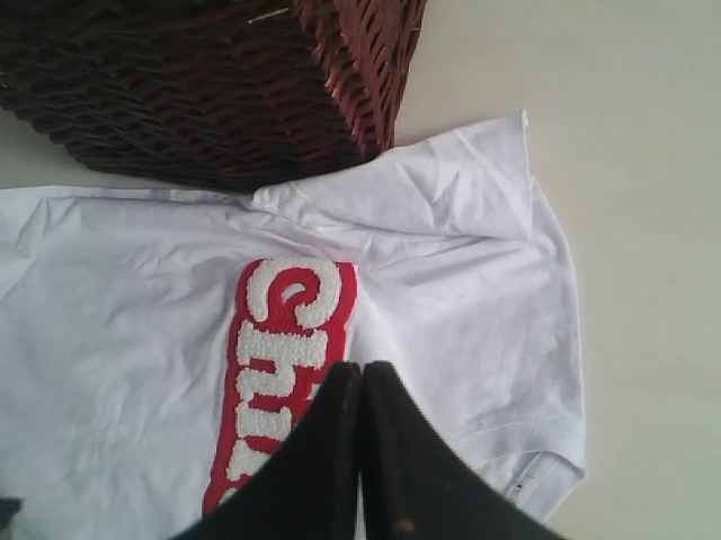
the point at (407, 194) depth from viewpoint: 0.385 metres
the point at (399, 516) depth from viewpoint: 0.065 metres
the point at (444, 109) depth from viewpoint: 0.417 metres
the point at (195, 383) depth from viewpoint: 0.372 metres
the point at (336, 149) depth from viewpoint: 0.354 metres
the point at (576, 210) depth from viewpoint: 0.369 metres
